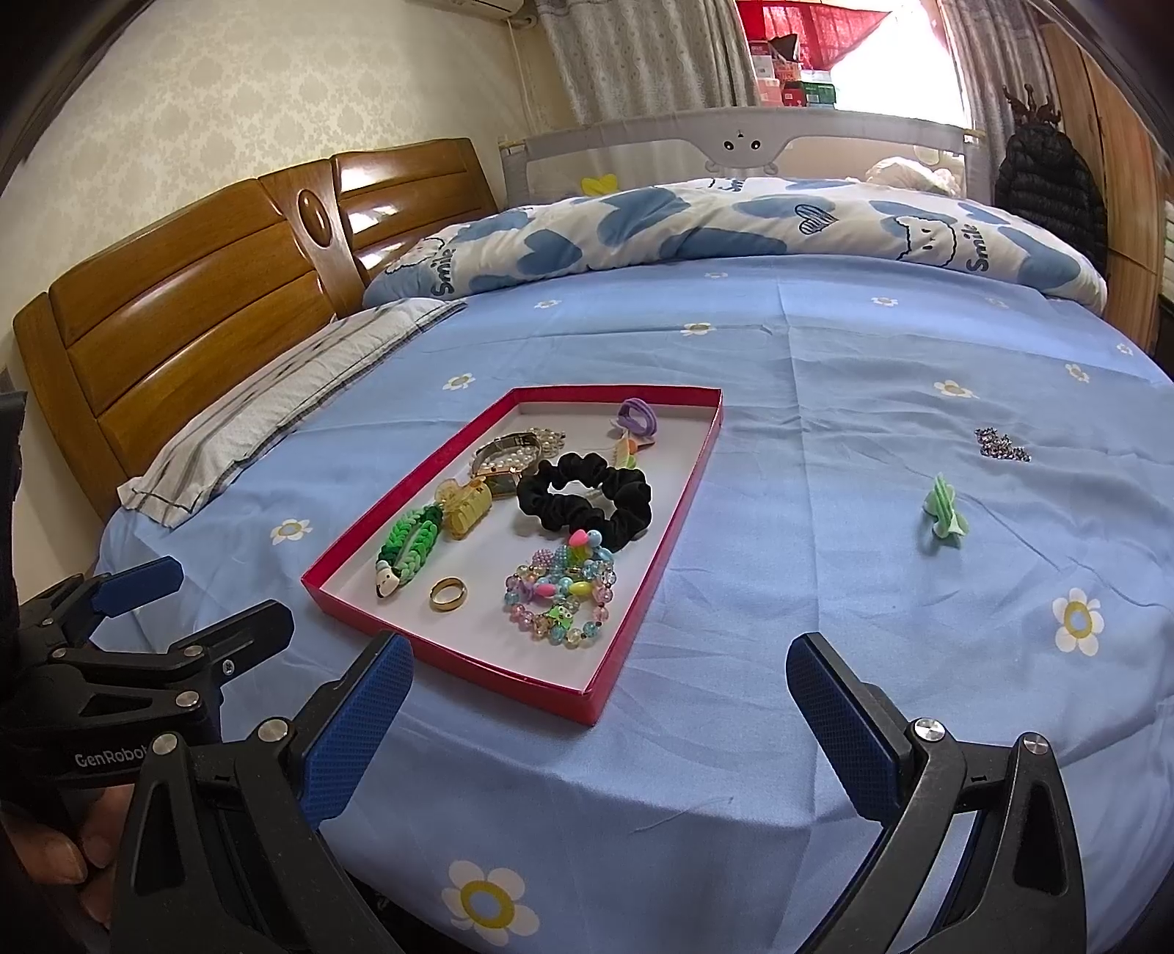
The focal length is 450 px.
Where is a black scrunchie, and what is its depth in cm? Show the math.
Pixel: (625, 488)
Edges: (525, 476), (651, 518)
Size in the image = sqrt((651 - 525)^2 + (518 - 476)^2) = 133 px
Actual size ≈ 8.7 cm
Distance = focal length * actual size / size in the image = 450 * 8.7 / 133 = 29.4 cm
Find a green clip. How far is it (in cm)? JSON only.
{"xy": [939, 505], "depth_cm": 22.3}
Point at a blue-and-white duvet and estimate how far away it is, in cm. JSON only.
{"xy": [703, 216], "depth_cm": 80.2}
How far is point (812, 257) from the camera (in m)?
0.735
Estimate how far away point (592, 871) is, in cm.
13.0
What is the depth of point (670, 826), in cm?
13.2
